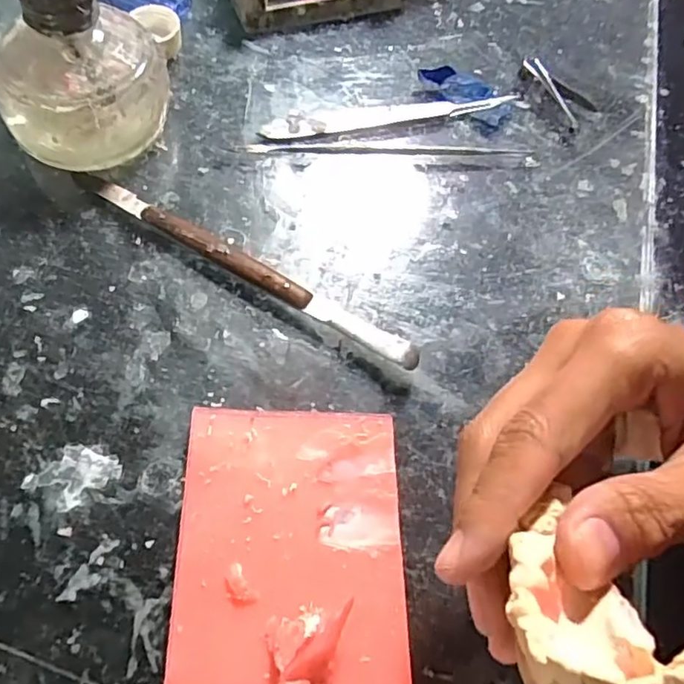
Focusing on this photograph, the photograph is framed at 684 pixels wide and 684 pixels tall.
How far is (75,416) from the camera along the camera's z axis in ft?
0.716

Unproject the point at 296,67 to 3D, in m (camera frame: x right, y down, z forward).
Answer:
(-0.025, -0.151, 0.300)

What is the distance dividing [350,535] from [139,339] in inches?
4.28

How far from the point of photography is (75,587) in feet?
0.650

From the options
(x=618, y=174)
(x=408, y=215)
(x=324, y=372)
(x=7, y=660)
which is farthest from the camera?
(x=618, y=174)

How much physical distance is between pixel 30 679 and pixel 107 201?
17.7 centimetres

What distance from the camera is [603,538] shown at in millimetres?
153

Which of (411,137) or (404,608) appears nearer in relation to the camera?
(404,608)

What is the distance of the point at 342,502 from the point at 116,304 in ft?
0.391

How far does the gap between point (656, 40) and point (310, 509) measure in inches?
13.20

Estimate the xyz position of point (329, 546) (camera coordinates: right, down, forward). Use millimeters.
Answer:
(-6, 68, 213)

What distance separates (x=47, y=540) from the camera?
204 millimetres

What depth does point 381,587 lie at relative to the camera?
21.1 cm

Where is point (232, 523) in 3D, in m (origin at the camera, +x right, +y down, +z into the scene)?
(-0.039, 0.061, 0.211)

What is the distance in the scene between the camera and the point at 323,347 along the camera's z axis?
241mm

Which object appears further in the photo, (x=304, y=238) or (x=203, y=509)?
(x=304, y=238)

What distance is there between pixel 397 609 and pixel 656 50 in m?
0.335

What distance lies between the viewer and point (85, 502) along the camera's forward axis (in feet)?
0.681

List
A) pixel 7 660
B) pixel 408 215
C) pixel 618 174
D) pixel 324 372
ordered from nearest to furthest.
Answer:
pixel 7 660 → pixel 324 372 → pixel 408 215 → pixel 618 174

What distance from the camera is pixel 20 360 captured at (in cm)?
22.1

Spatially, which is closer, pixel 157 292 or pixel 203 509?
pixel 203 509

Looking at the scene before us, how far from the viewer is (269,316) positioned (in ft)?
0.798

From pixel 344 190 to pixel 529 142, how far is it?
104 millimetres
